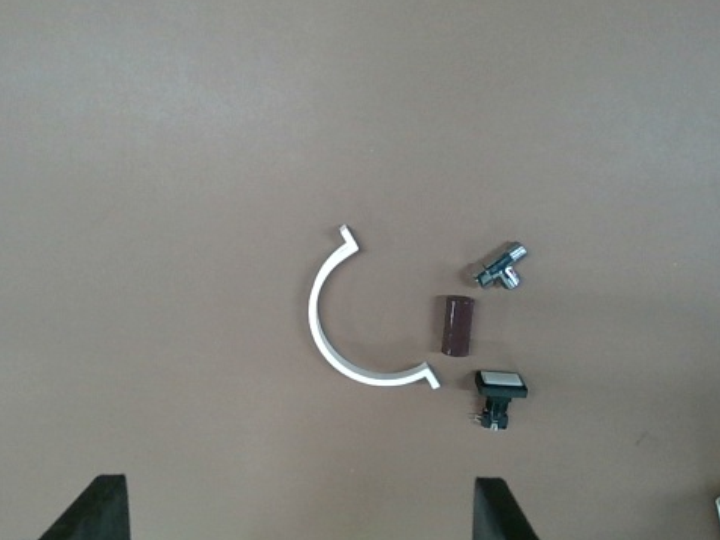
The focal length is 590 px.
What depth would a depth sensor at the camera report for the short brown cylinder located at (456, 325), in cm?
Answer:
61.7 centimetres
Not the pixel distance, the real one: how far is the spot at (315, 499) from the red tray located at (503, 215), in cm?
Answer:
not in this picture
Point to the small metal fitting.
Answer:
(502, 268)
